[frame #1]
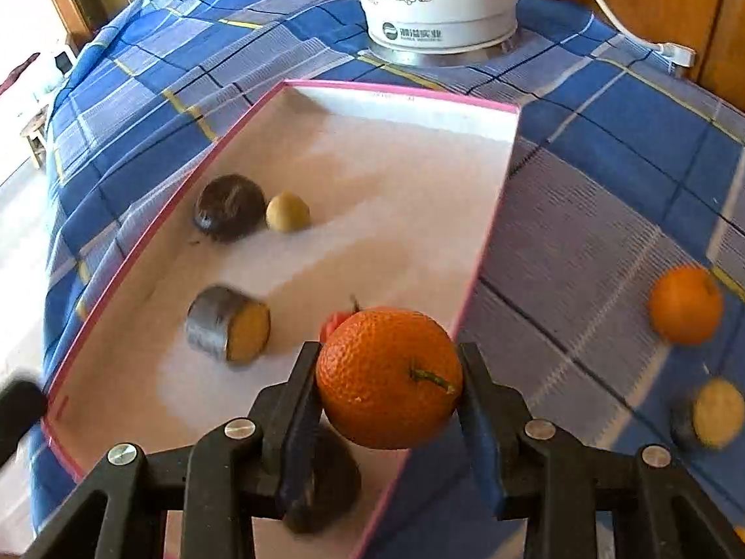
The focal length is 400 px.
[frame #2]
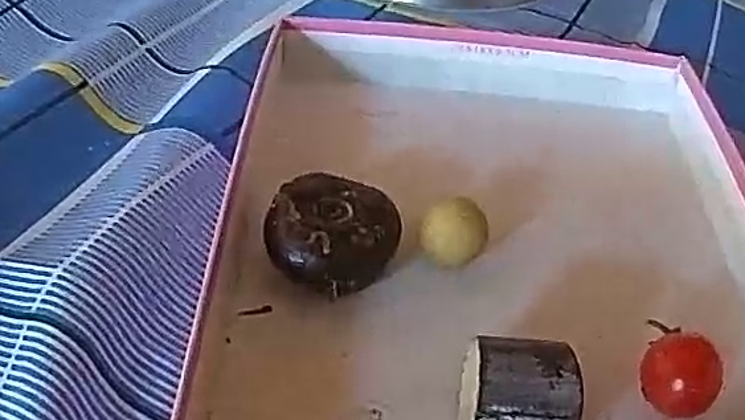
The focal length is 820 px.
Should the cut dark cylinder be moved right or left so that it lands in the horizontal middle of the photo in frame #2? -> left
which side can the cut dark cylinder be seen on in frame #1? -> left
